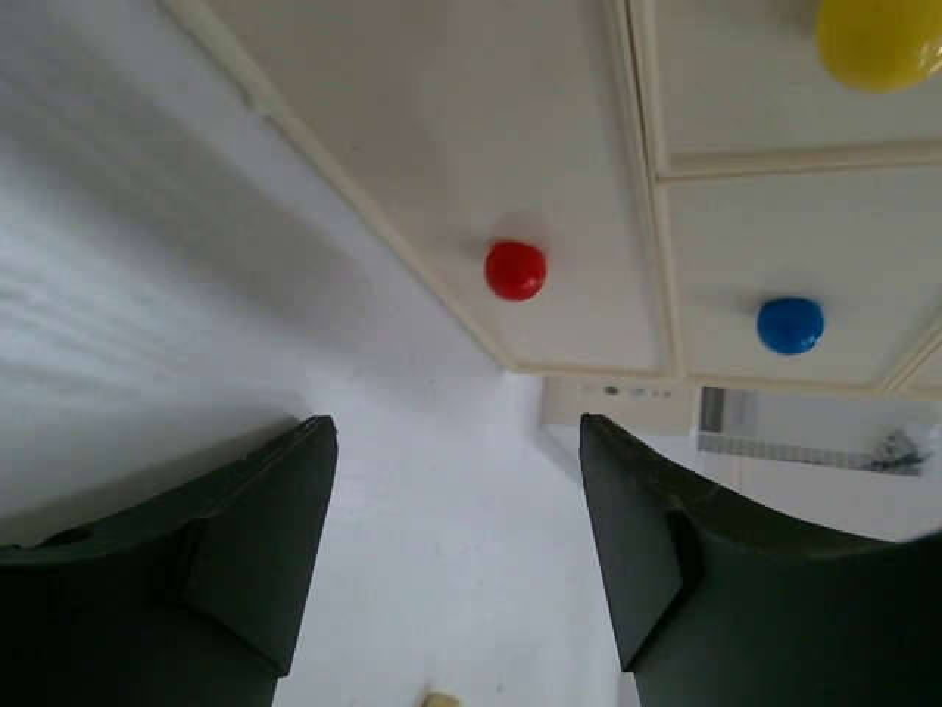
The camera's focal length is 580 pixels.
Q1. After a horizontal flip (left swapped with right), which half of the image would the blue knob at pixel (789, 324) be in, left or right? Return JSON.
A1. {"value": "left"}

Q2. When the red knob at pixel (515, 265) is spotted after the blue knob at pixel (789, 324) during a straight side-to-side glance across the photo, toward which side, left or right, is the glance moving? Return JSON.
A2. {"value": "left"}

